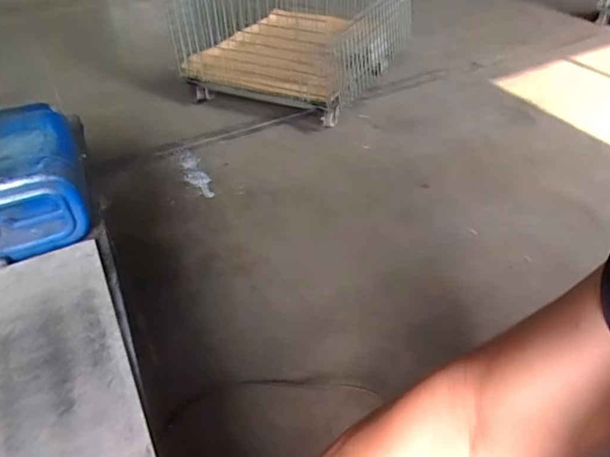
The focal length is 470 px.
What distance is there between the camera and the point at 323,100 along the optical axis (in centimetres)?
246.3

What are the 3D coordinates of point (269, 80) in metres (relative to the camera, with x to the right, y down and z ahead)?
(-0.185, -0.781, 2.450)

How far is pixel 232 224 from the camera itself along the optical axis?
79.74 inches

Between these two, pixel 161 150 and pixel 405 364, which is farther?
pixel 161 150

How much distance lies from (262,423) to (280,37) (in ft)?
5.603

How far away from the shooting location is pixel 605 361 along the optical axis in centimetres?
23.2

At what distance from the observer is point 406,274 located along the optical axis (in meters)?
2.055

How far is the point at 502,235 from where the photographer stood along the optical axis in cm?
208.4

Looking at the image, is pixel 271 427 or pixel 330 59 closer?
pixel 271 427

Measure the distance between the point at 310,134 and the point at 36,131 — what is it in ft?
5.106

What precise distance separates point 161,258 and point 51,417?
37.48 inches

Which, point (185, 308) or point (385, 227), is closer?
point (185, 308)

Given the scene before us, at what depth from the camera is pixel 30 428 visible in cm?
86.8

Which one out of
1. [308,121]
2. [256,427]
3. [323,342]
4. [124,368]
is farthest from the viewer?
[308,121]

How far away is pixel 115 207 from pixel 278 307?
808mm

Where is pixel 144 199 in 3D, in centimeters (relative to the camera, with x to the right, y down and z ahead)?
(-69.6, -12.4, 200.9)

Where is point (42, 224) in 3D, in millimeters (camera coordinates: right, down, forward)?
(-676, -10, 1186)

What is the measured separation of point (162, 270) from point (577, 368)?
5.431ft

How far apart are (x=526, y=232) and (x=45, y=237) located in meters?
1.878

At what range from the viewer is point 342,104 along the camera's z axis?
2545mm

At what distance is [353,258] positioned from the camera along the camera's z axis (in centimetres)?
206.8

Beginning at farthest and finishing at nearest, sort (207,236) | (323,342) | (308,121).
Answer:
(308,121)
(207,236)
(323,342)

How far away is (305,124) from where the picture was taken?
261.0 centimetres
